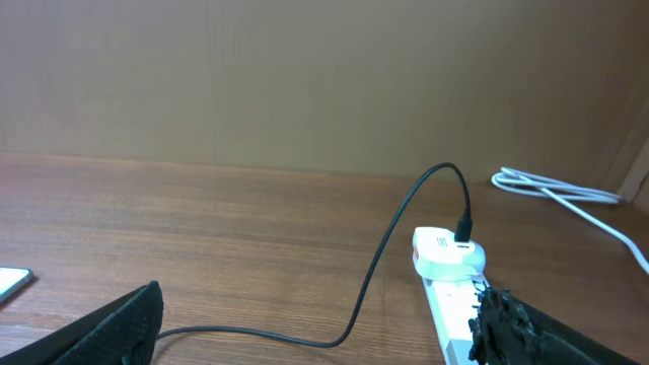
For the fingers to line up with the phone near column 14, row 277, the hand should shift 0.314 m left.
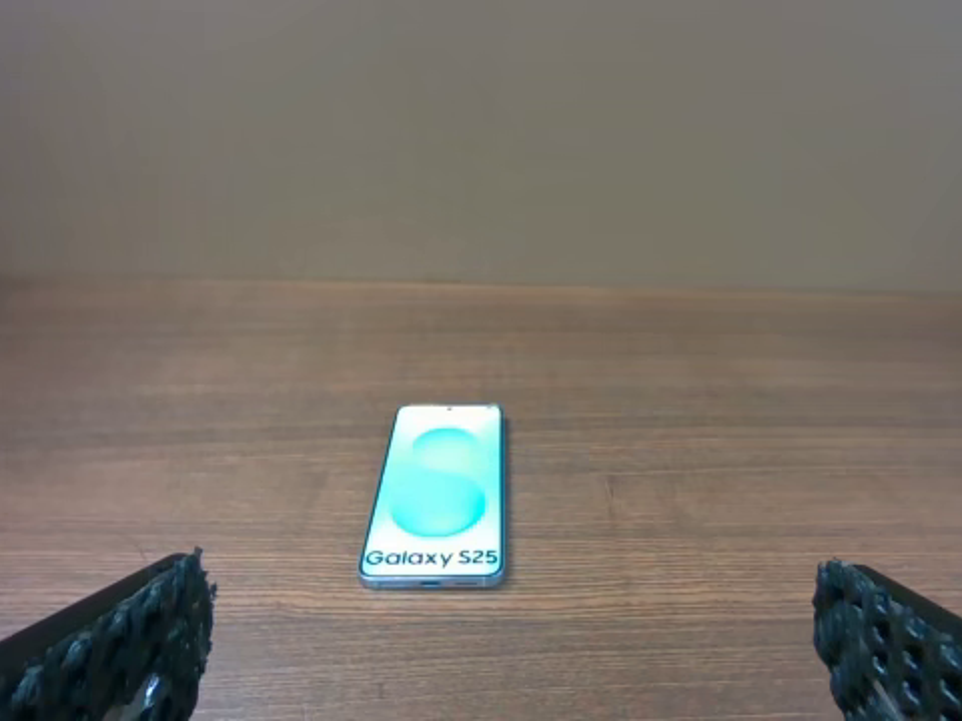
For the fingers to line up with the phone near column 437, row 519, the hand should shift 0.045 m left.
